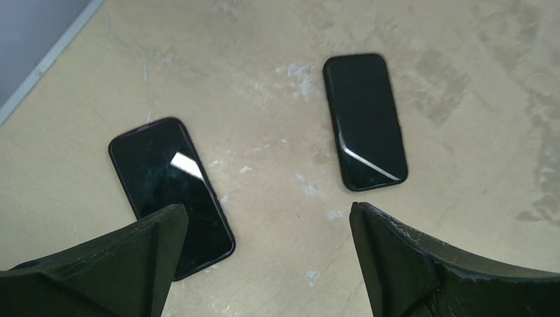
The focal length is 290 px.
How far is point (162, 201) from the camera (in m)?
0.272
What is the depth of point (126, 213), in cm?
27.7
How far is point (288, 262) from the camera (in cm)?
29.6
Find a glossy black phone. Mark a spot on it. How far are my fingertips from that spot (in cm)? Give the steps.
Where the fingertips would meet: at (269, 209), depth ≈ 14.8 cm
Glossy black phone: at (165, 181), depth ≈ 27.4 cm
Forward = object depth - fingertip depth = 27.4 - 14.8 = 12.6 cm
Right of the fingertips ≈ -10.7 cm
Down from the fingertips ≈ -0.5 cm
Total distance = sqrt(forward^2 + right^2 + down^2) = sqrt(12.6^2 + (-10.7)^2 + (-0.5)^2) = 16.5 cm
